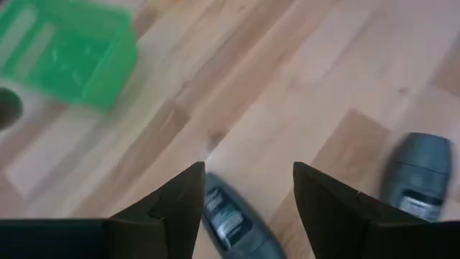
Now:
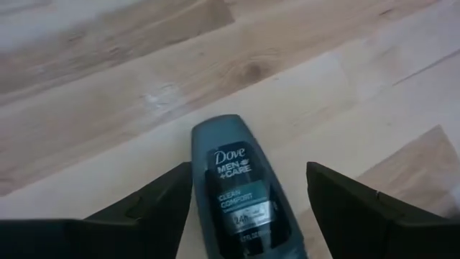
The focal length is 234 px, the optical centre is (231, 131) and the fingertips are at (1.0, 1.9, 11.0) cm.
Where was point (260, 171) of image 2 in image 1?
[228, 198]
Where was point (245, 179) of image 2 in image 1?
[221, 206]
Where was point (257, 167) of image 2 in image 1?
[226, 196]
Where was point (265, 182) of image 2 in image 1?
[231, 203]
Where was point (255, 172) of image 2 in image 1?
[225, 200]
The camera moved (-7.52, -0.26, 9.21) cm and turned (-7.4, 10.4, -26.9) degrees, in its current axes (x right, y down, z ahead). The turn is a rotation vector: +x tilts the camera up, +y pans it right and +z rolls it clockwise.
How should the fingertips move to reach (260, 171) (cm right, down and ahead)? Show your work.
In image 1: (228, 198)
Lens distortion: small
With the camera's turn undone = (228, 198) rotated by (7.4, -10.4, 26.9) degrees = (164, 150)
Parallax in x = 164 - 260 = -96 px
Pixels from centre = 164 - 231 = -67 px
Depth = (focal length * move right - pixels from centre * move ahead) / parallax = (234 * (-7.52) - (-67) * 9.21) / (-96) = (-1759.68 - (-617.07)) / (-96) = -1142.61 / (-96) = 11.9 cm
Right of the camera = (x - centre x) * depth / focal length = (260 - 231) * 11.9 / 234 = 1.5 cm
Down from the camera = (y - centre y) * depth / focal length = (171 - 131) * 11.9 / 234 = 2.0 cm
Offset = (right, down, depth) - fingertips = (1.5, 2.0, 11.9) - (1.0, 1.9, 11.0) = (0.5, 0.1, 0.9) cm
Between the fingers? maybe
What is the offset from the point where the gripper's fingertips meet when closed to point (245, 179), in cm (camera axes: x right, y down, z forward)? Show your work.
In image 1: (221, 206)
Lens distortion: small
With the camera's turn undone = (221, 206) rotated by (7.4, -10.4, 26.9) degrees = (154, 154)
Parallax in x = 154 - 245 = -91 px
Pixels from centre = 154 - 231 = -77 px
Depth = (focal length * move right - pixels from centre * move ahead) / parallax = (234 * (-7.52) - (-77) * 9.21) / (-91) = (-1759.68 - (-709.17)) / (-91) = -1050.51 / (-91) = 11.5 cm
Right of the camera = (x - centre x) * depth / focal length = (245 - 231) * 11.5 / 234 = 0.7 cm
Down from the camera = (y - centre y) * depth / focal length = (179 - 131) * 11.5 / 234 = 2.4 cm
Offset = (right, down, depth) - fingertips = (0.7, 2.4, 11.5) - (1.0, 1.9, 11.0) = (-0.3, 0.5, 0.5) cm
Between the fingers? yes
